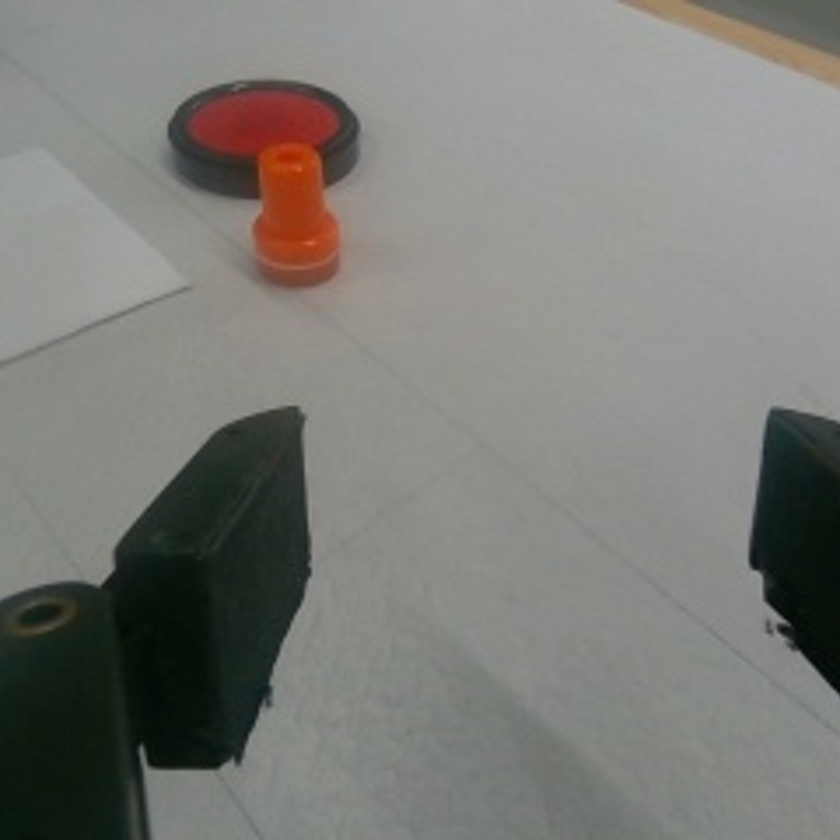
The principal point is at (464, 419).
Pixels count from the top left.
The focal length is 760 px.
**Question:** Where would the small orange knob-shaped stamp be in the camera's coordinate system (x forward, y left, z up)? Give x, y, z in inches.
**Answer:** (8.8, 1.9, 2.2)

